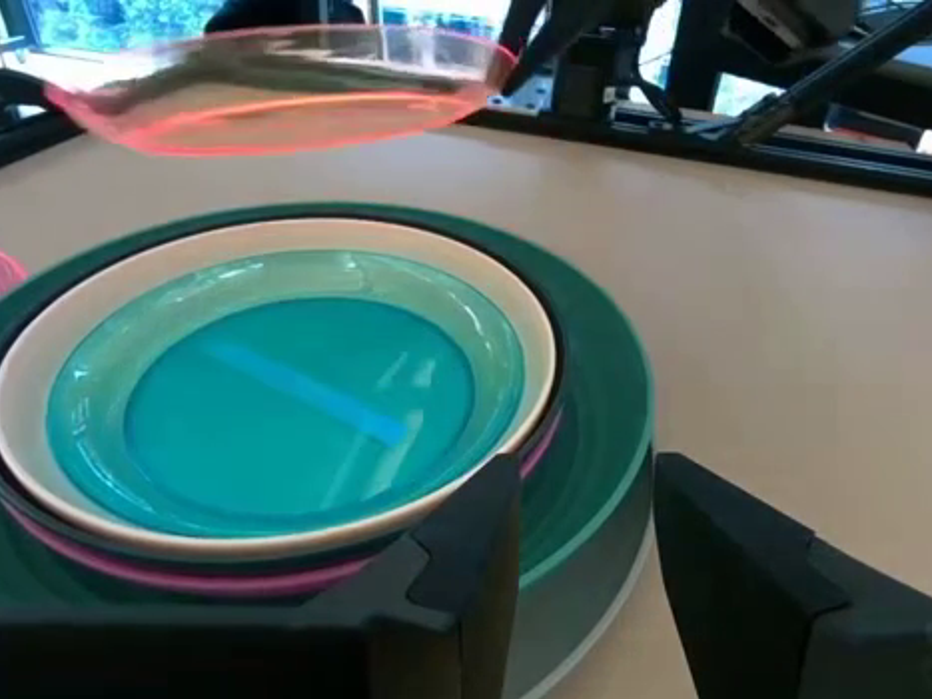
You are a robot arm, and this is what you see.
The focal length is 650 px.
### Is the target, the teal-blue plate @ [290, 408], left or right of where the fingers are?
Left

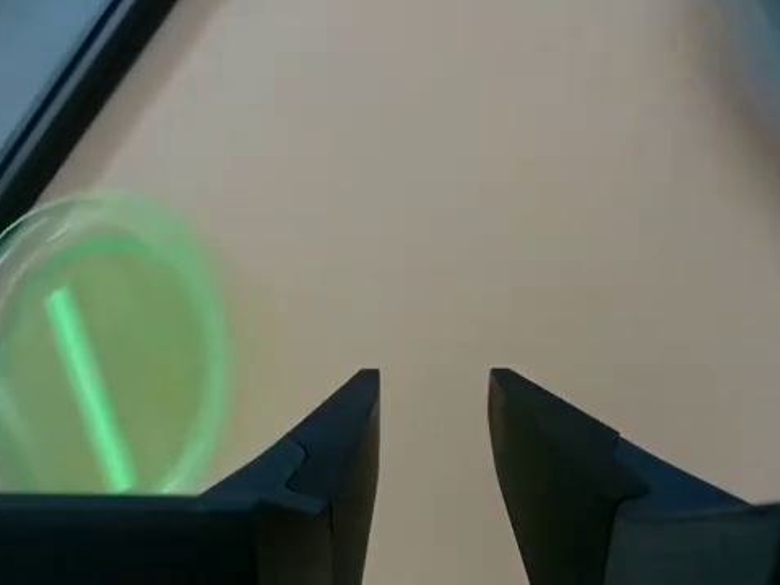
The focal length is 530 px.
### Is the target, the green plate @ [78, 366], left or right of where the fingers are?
Left

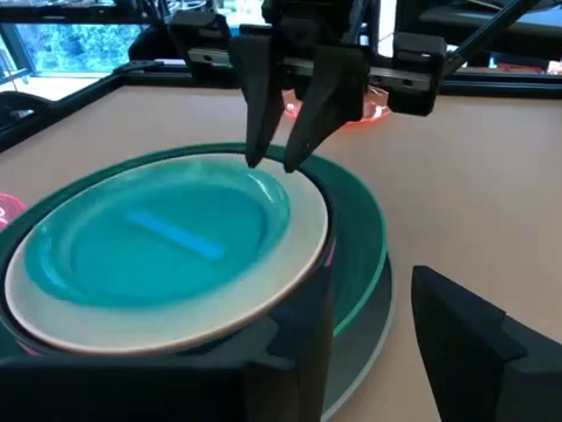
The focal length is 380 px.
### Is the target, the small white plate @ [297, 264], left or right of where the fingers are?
Left

